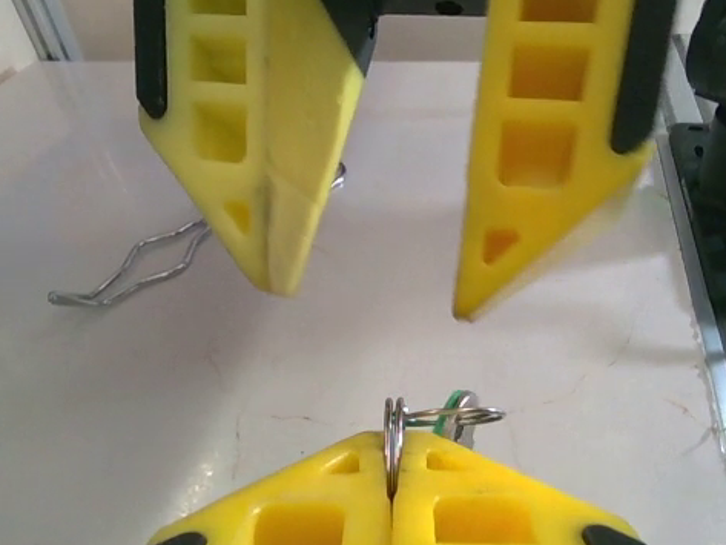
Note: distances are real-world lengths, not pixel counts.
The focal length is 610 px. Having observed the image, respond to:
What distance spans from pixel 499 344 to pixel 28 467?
24.5 centimetres

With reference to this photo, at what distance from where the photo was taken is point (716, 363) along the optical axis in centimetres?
30.1

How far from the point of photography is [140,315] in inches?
14.82

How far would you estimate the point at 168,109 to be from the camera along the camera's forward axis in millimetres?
103

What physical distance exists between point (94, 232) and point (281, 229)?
38.8 cm

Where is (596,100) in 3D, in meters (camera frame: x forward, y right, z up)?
(0.083, 0.033, 0.024)

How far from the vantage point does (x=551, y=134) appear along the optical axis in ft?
0.287

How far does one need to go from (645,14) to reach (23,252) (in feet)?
1.505

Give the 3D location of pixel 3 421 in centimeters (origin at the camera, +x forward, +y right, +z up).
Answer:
(32.6, -18.9, -7.8)

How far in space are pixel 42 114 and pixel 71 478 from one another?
1.516 ft

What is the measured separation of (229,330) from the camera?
1.173ft

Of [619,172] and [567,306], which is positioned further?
[567,306]

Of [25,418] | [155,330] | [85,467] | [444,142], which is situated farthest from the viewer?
[444,142]

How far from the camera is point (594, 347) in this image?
0.317 metres

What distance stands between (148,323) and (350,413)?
0.475 feet

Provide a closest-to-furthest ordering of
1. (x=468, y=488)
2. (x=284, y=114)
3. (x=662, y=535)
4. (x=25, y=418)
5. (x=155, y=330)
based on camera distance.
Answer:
(x=468, y=488)
(x=284, y=114)
(x=662, y=535)
(x=25, y=418)
(x=155, y=330)

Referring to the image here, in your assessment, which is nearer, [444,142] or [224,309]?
[224,309]

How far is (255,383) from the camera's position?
326 mm

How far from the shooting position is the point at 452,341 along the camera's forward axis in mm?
331

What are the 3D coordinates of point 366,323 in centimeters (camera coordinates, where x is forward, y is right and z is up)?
(35.0, 0.2, -2.9)

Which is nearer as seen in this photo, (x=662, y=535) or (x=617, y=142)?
(x=617, y=142)

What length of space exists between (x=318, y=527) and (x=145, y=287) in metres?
0.348

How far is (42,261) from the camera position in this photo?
42.9 centimetres
